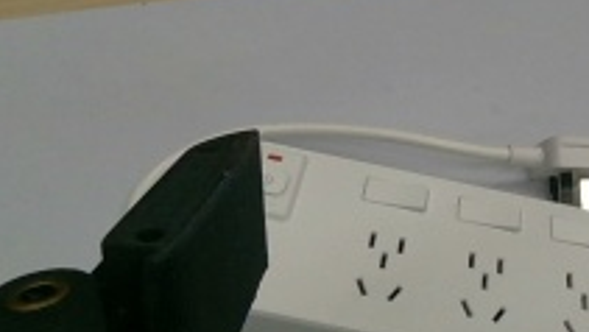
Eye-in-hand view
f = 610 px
How far away does the spot at pixel [40, 82] sit from the point where this was shot (centimeters)? 35.5 centimetres
Tell me how far into the scene the spot at pixel [327, 59] sits, measured from the camera. I need it in centimeters. 37.0 centimetres
Find the distance between the spot at pixel [121, 62] and the spot at pixel [263, 149]. I need it in centimeters. 12.1 centimetres
Estimate the camera's range to the spot at pixel [573, 322]. I need it in centimeters. 23.6 centimetres
